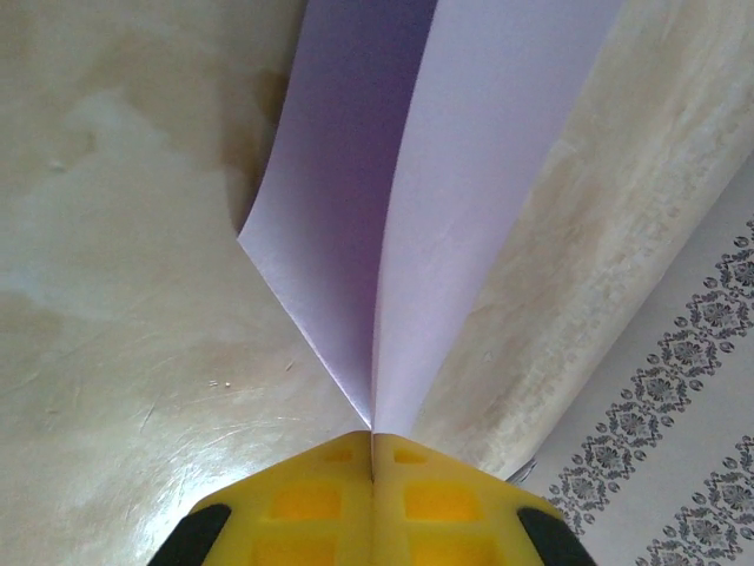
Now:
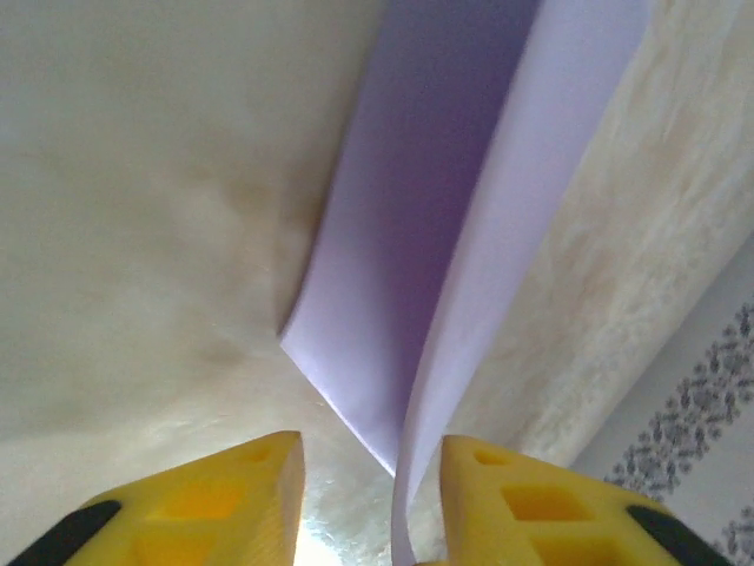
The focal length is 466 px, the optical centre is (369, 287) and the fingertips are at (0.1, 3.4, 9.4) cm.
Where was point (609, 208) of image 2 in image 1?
[599, 124]
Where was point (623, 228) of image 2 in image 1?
[613, 156]
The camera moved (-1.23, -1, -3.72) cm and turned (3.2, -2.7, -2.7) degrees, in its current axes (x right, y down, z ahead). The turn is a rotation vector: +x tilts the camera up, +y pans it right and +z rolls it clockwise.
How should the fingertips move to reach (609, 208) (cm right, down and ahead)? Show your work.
Match in image 1: (599, 124)
Lens distortion: small
Corrected for the turn = (599, 124) rotated by (-3.2, 2.7, 2.7) degrees = (630, 161)
Shift in y = 161 - 208 = -47 px
Pixels from centre = 161 - 287 = -126 px
Depth = (focal length * move down - pixels from centre * move ahead) / shift = (466 * (-1) - (-126) * (-3.72)) / (-47) = (-466 - 468.72) / (-47) = -934.72 / (-47) = 19.9 cm
Right of the camera: about 10.4 cm
Down from the camera: about -3.4 cm
From the fingertips = (right, down, depth) - fingertips = (10.4, -3.4, 19.9) - (0.1, 3.4, 9.4) = (10.3, -6.8, 10.5) cm
Between the fingers? no
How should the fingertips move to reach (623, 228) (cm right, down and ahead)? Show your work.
Match in image 1: (613, 156)
Lens distortion: small
Corrected for the turn = (613, 156) rotated by (-3.2, 2.7, 2.7) degrees = (644, 193)
Shift in y = 193 - 228 = -35 px
Pixels from centre = 193 - 287 = -94 px
Depth = (focal length * move down - pixels from centre * move ahead) / shift = (466 * (-1) - (-94) * (-3.72)) / (-35) = (-466 - 349.68) / (-35) = -815.68 / (-35) = 23.3 cm
Right of the camera: about 12.9 cm
Down from the camera: about -3.0 cm
From the fingertips = (right, down, depth) - fingertips = (12.9, -3.0, 23.3) - (0.1, 3.4, 9.4) = (12.8, -6.4, 13.9) cm
Between the fingers? no
